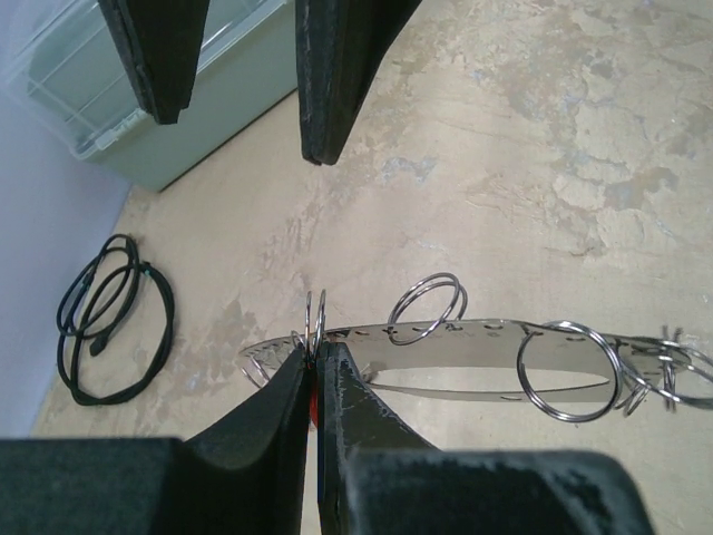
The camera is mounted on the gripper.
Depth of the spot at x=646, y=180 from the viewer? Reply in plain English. Looking through the camera, the spot at x=646, y=180 is about 35.1cm away.
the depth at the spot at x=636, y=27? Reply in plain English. The range from the camera to the spot at x=636, y=27 is 41.1cm.
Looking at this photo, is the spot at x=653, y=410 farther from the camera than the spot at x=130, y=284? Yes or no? No.
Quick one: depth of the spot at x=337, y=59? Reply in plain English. Relative to the camera, the spot at x=337, y=59 sits at a depth of 9.2cm.
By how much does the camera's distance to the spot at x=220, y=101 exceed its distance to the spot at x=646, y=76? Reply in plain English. The spot at x=220, y=101 is more remote from the camera than the spot at x=646, y=76 by 17.2cm.
